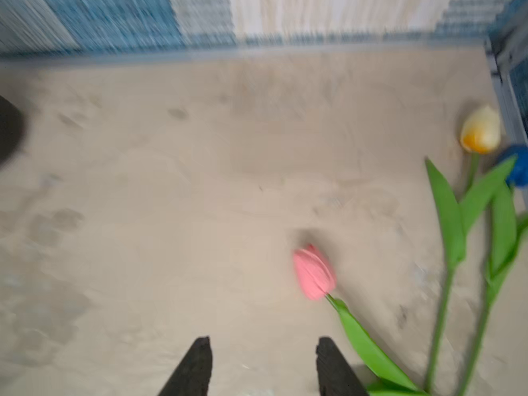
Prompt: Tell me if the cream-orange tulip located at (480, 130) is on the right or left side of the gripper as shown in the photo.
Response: right

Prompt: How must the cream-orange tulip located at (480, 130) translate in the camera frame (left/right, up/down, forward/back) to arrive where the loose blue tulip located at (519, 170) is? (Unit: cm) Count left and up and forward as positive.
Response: -2.6, -4.0, -1.5

